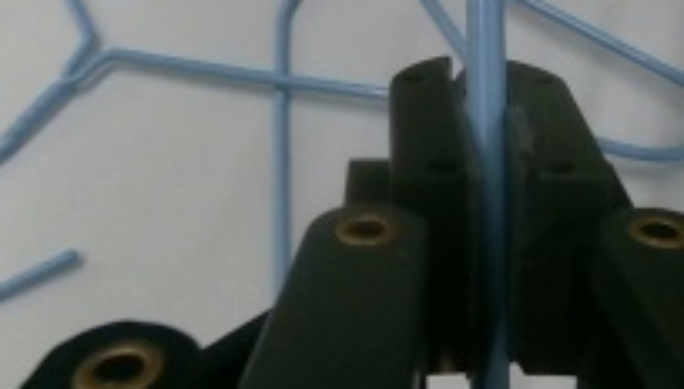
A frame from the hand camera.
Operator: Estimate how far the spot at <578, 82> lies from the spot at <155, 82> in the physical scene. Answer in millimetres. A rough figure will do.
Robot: distance from the spot at <155, 82> to the spot at <578, 82> is roughly 150 mm
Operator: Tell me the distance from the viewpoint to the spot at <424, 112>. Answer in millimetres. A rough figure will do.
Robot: The spot at <424, 112> lies at roughly 104 mm from the camera.
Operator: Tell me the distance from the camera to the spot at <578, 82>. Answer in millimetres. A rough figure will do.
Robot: Seen from the camera, the spot at <578, 82> lies at a depth of 238 mm.
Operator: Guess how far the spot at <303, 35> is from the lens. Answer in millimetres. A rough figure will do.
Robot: The spot at <303, 35> is at a depth of 268 mm.
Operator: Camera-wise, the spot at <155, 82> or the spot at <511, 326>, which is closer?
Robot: Looking at the spot at <155, 82> and the spot at <511, 326>, the camera sits closer to the spot at <511, 326>.
